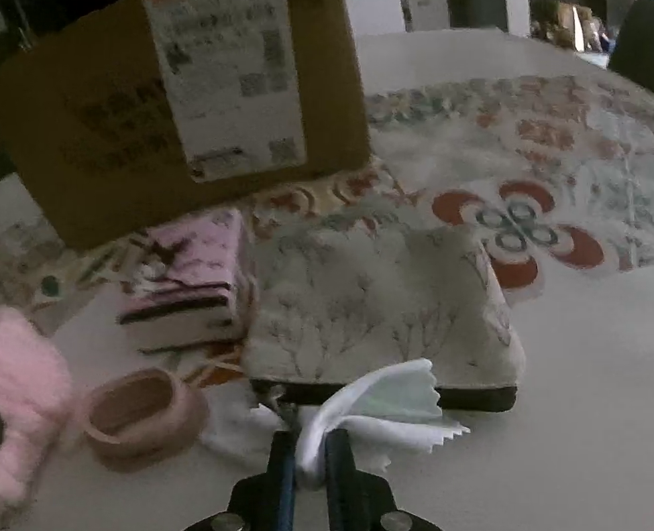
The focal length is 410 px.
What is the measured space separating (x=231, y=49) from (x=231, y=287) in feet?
0.448

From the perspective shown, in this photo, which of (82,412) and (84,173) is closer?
(82,412)

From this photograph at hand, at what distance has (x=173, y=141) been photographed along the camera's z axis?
234 mm

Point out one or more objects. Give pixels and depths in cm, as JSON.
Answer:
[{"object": "cloth", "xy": [370, 402], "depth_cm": 12.1}]

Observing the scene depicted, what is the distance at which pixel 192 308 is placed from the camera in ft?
0.529

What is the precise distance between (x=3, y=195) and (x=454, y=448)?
2.236 feet

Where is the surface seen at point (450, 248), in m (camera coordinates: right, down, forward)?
(0.049, -0.008, 0.160)

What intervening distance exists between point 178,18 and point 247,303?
0.524ft

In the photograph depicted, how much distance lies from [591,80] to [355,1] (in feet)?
3.736

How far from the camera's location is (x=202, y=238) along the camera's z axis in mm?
194

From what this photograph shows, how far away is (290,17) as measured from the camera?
0.648 ft

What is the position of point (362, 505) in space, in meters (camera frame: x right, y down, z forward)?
(0.008, 0.050, 0.076)

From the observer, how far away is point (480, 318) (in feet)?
0.457

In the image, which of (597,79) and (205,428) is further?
(597,79)

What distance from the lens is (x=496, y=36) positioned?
0.551 metres

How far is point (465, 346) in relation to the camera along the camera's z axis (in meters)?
0.136

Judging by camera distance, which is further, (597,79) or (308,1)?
(597,79)

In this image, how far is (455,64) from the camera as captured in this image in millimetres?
438
